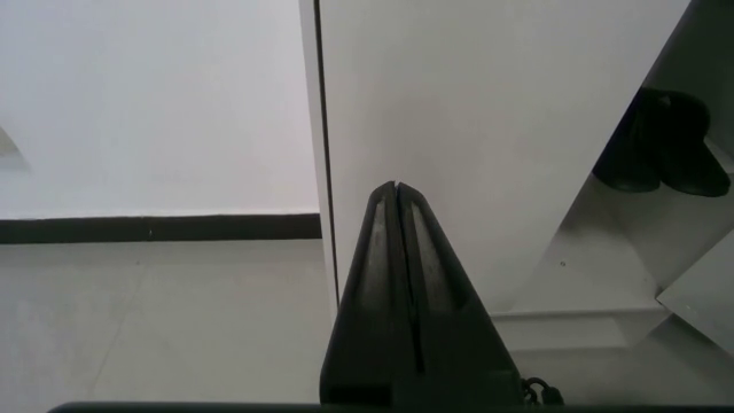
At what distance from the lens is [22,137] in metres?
0.604

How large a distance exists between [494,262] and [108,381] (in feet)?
2.000

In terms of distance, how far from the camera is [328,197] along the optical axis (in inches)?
12.86

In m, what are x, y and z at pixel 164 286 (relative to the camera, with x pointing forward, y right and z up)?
(0.700, -0.375, -0.143)

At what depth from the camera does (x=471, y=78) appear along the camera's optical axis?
261mm

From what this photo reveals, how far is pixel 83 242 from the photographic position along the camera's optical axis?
0.764 meters

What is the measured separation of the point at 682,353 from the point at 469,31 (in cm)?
70.6

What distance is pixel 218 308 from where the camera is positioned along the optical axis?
0.672 metres

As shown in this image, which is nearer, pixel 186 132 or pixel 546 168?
pixel 546 168

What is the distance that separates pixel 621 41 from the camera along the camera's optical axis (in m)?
0.251

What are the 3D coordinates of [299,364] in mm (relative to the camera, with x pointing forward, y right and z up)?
(607, -106, -249)

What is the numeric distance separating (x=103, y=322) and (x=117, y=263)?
127mm

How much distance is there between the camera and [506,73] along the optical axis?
0.856 ft

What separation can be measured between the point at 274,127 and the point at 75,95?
0.292 metres

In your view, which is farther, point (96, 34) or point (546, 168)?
point (96, 34)

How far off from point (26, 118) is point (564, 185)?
75.5cm

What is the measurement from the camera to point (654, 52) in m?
0.258

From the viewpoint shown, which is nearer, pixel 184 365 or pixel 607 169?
pixel 607 169

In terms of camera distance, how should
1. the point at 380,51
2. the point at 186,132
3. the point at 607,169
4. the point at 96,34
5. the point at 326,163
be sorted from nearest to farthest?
the point at 380,51 < the point at 326,163 < the point at 607,169 < the point at 96,34 < the point at 186,132

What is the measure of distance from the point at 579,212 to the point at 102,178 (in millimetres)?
838

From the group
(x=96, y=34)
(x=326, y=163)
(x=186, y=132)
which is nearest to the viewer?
(x=326, y=163)

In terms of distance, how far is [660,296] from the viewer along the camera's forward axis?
532 mm

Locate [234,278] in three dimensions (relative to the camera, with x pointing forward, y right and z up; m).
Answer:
(0.712, -0.248, -0.129)
